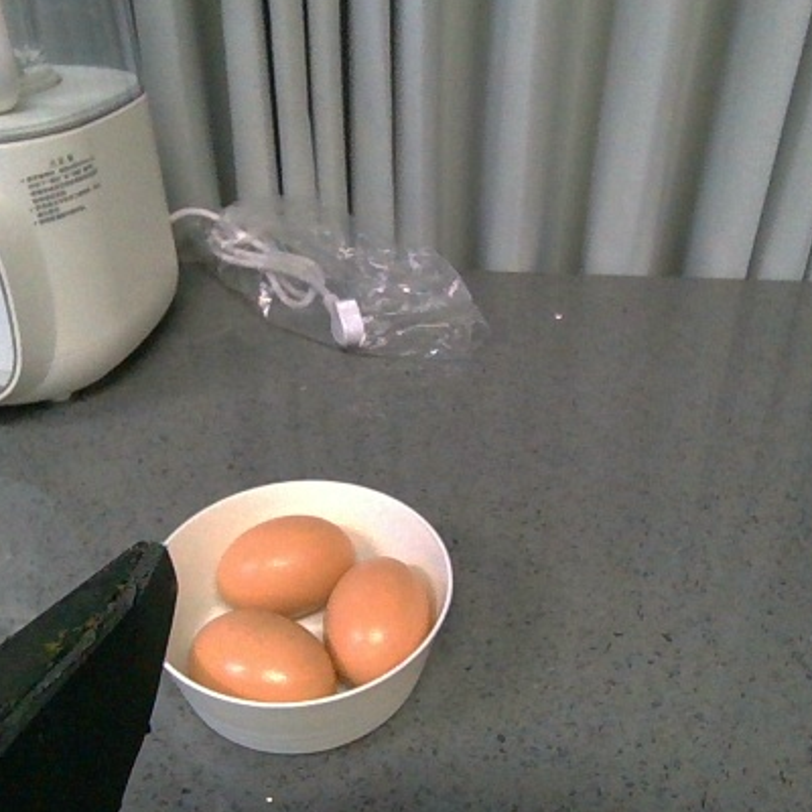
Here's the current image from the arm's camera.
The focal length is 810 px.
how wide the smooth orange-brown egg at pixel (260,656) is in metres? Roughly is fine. about 0.03 m
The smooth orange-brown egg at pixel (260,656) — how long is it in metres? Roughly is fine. about 0.05 m
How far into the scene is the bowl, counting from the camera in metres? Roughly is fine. about 0.35 m
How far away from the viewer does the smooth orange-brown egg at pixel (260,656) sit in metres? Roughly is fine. about 0.28 m
